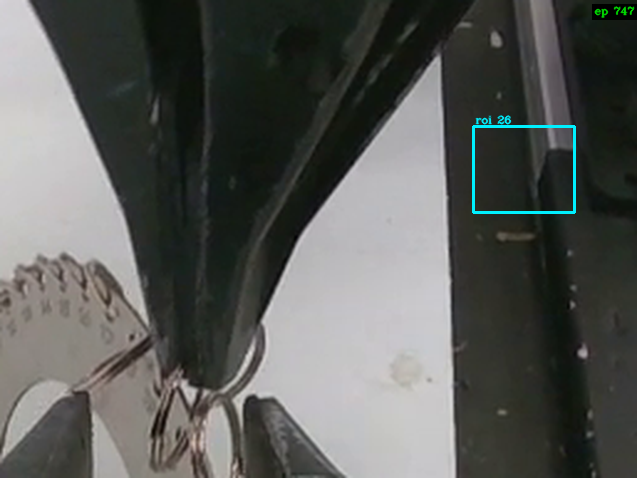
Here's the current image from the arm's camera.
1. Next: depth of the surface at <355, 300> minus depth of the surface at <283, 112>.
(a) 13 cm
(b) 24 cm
(b) 24 cm
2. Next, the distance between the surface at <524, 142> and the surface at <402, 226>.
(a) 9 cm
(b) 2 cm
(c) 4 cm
(a) 9 cm
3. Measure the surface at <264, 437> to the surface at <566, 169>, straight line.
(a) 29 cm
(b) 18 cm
(a) 29 cm
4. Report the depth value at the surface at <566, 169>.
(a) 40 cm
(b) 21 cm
(a) 40 cm
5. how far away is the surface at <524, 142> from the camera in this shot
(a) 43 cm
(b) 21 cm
(a) 43 cm
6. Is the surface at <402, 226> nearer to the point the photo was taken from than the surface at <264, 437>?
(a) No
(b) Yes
(a) No
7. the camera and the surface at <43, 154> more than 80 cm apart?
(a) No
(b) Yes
(a) No
